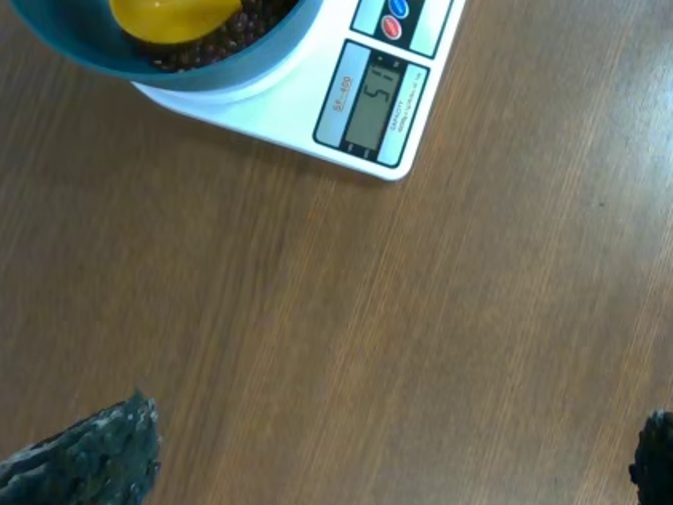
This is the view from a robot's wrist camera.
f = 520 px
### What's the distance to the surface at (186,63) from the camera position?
31.2cm

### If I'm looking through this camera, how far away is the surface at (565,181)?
31.8cm

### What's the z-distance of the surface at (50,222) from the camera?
36.7cm

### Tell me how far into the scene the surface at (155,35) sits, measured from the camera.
29.9cm

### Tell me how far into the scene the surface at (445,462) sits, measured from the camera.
31.7cm

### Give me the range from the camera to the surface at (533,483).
30.8cm

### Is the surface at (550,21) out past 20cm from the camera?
yes

